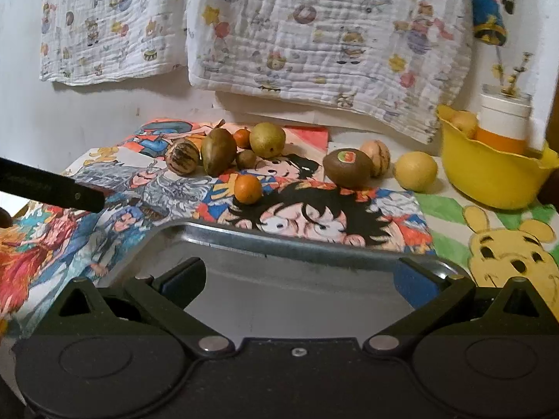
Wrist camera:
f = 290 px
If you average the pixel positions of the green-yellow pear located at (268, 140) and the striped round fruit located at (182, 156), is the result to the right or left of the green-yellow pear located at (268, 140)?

Left.

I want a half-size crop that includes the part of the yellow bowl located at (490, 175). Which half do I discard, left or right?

Left.

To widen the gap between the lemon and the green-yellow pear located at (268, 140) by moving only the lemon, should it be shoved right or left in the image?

Right.

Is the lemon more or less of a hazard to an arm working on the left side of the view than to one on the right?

Less.

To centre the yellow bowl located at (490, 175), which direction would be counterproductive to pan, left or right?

Left.

